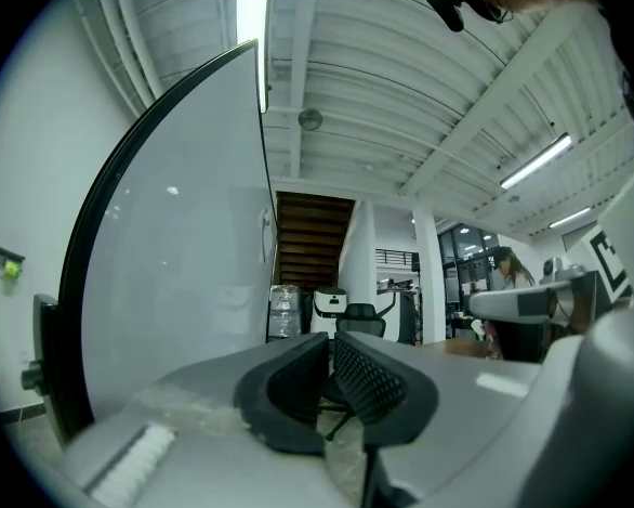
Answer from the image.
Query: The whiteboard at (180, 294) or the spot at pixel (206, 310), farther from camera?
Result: The farther one is the spot at pixel (206, 310).
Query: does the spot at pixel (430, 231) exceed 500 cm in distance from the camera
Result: no
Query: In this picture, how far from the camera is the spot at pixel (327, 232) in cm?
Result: Maybe 287 cm.
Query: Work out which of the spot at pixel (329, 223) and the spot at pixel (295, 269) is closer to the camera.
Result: Looks like the spot at pixel (329, 223).
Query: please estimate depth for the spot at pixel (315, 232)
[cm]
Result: It's roughly 290 cm from the lens.
